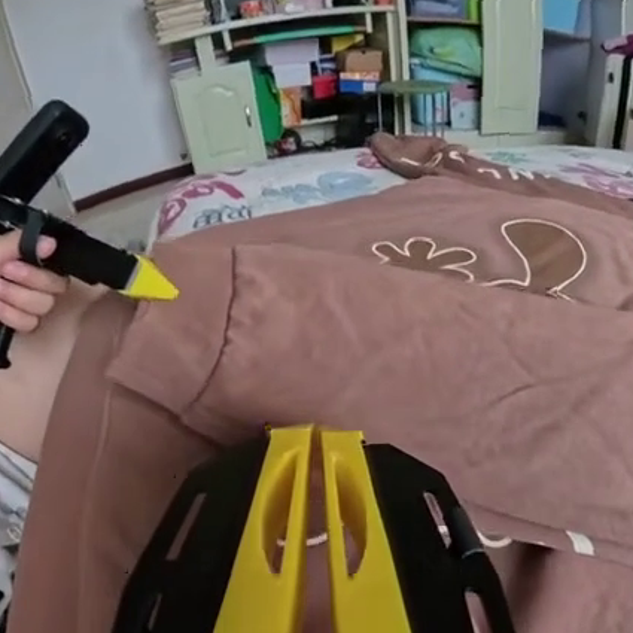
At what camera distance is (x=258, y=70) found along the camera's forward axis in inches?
98.91

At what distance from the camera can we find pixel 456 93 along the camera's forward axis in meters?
2.61

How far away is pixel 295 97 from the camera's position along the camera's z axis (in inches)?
105.81

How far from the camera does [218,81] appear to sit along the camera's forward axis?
2.23 meters

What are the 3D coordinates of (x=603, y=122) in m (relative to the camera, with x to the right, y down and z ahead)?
(1.583, -1.217, 2.027)

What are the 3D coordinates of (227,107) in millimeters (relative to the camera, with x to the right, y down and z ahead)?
(-499, -1226, 2339)

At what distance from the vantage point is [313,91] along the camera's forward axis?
2.72 meters

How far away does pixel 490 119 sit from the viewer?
103.37 inches

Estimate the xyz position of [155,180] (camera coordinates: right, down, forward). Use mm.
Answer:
(-1144, -1031, 2960)

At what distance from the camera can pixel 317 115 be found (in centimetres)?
286.2

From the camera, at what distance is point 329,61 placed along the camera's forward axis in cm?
264.4

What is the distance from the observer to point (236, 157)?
8.251 feet
